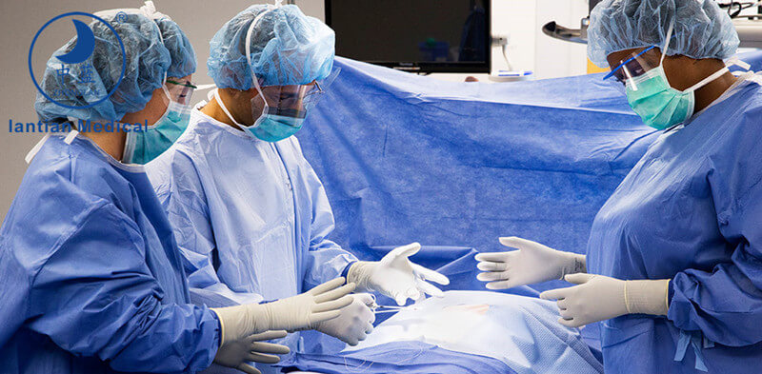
What's the depth of the green face mask @ (663, 98) in this frame (cm)? Digits only.
195
distance from the hair net cap @ (107, 71) to the green face mask @ (663, 98) (cm)? Digits only.
103
length the hair net cap @ (107, 71) please
[cm] Digits only.
25
how far away is the hair net cap @ (107, 71) from the camera in this shot
[cm] Digits only.
173
Please estimate the real-world length of the green face mask @ (663, 98), taking its longest visible dimension. [cm] Digits only.
20
For this image, determine the depth of the white latex glove @ (286, 312). [cm] Digits only.
186
